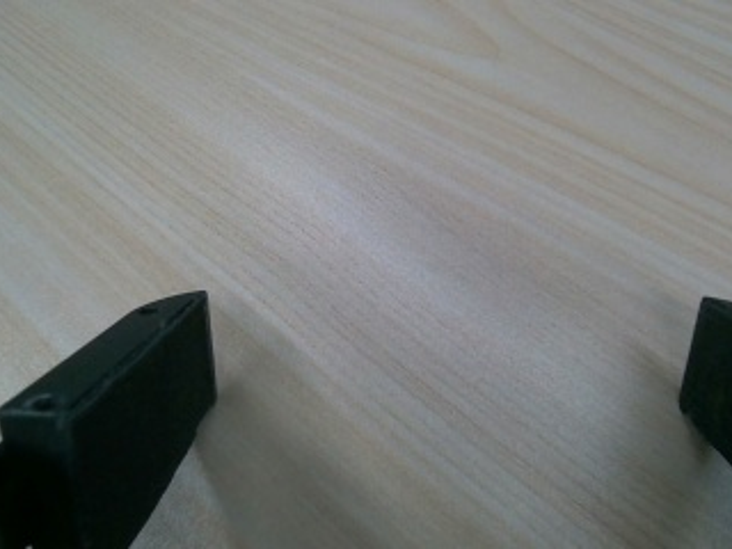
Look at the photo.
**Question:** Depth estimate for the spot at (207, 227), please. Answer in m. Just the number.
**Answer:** 0.119

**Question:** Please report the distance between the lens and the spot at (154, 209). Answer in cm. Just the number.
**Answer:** 12.2

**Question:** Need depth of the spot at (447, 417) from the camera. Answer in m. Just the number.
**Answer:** 0.096

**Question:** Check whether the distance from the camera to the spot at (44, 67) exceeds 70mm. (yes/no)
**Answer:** yes

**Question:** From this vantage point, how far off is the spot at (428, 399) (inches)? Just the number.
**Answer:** 3.9

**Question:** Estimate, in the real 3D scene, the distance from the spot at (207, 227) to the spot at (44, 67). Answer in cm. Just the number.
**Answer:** 7.8

